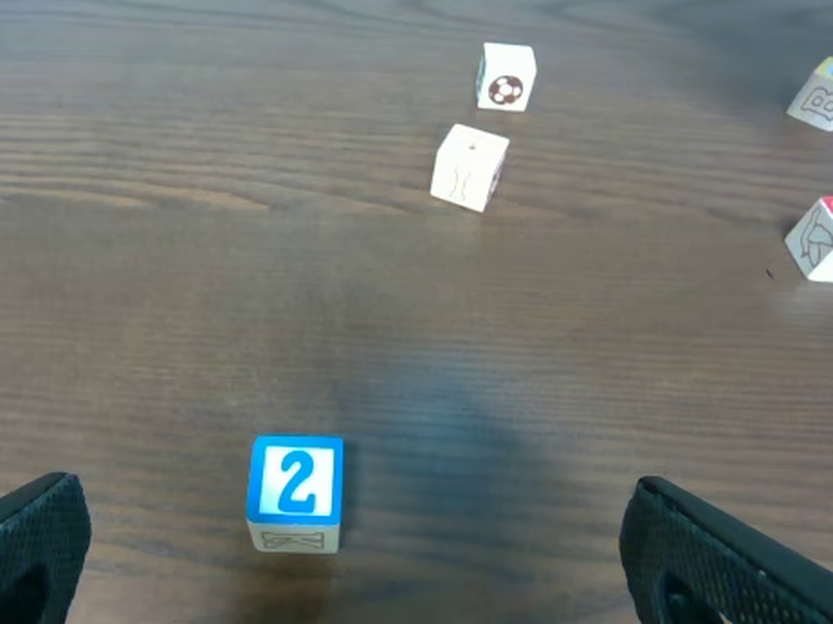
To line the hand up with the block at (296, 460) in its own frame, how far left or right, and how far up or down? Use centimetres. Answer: 1.7 cm left, 5.9 cm down
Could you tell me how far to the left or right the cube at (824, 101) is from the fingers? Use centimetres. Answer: 30.0 cm right
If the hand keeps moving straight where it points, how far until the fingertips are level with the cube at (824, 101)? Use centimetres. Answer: Roughly 31.4 cm
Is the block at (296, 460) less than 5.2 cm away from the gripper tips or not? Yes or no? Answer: No
